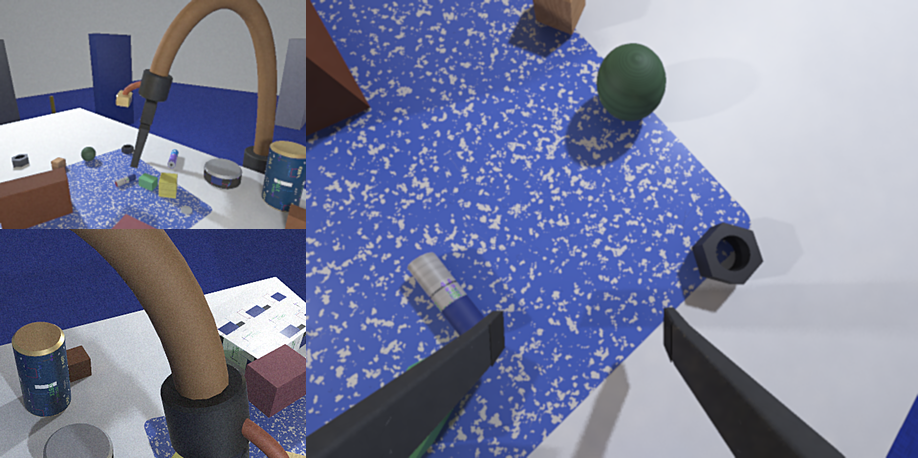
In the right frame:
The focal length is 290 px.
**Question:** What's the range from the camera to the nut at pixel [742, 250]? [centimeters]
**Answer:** 17.2 centimeters

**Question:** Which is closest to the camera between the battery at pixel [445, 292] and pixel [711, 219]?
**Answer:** the battery at pixel [445, 292]

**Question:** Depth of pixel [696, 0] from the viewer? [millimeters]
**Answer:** 210 millimeters

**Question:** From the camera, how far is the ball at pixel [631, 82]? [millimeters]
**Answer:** 151 millimeters

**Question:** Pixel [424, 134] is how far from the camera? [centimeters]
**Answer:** 17.3 centimeters

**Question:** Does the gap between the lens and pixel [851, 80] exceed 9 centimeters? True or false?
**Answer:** true

